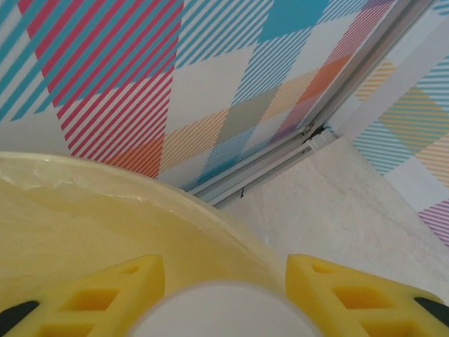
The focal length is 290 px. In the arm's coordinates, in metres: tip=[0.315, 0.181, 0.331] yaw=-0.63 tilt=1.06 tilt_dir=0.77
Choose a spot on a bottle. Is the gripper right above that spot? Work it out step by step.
Bottle: pixel (223, 315)
Where the gripper would land: (149, 329)
Error right in the image ≈ -0.008 m (measured parallel to the ground, though from here the point appears right of the landing spot)
Error up in the image ≈ -0.016 m (measured parallel to the ground, though from here the point appears above the landing spot)
Image right, in the arm's axes = (cos(yaw), sin(yaw)) = (cos(-0.63), sin(-0.63)) = (0.808, -0.589)
Image up, in the arm's axes = (-sin(yaw), cos(yaw)) = (0.589, 0.808)
Move = error right × image right + error up × image up = -0.008 × (0.808, -0.589) + (-0.016) × (0.589, 0.808) = (-0.016, -0.008) m
New position = tip + move = (0.315, 0.181) + (-0.016, -0.008) = (0.299, 0.173) m
Distance to move = √((-0.016)² + (-0.008)²) = 0.018 m
Lined up (within 0.02 m)? 0.018 < 0.02, so yes
